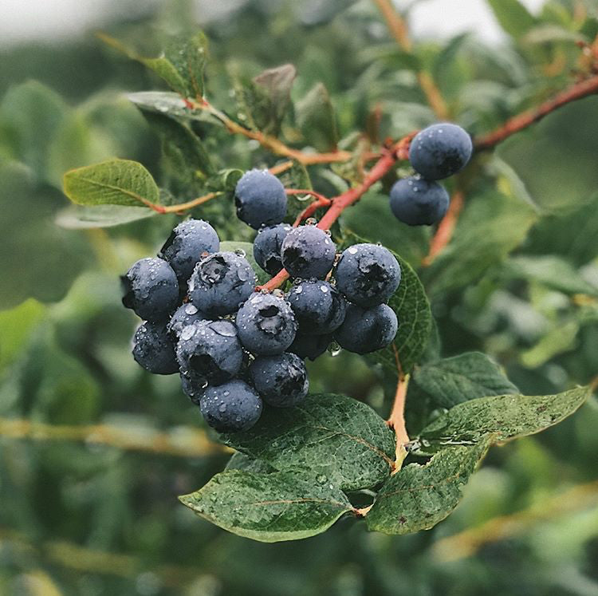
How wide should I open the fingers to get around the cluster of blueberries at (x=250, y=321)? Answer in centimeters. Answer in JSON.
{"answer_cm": 5.9}
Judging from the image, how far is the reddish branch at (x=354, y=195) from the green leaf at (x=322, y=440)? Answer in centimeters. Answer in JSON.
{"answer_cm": 7.0}
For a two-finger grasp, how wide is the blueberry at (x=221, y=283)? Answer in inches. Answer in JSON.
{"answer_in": 0.6}
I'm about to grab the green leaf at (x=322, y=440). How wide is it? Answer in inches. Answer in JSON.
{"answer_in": 0.7}
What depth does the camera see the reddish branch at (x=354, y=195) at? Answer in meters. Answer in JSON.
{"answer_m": 0.287}
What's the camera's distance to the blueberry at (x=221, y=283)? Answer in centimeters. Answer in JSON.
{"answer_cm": 23.8}
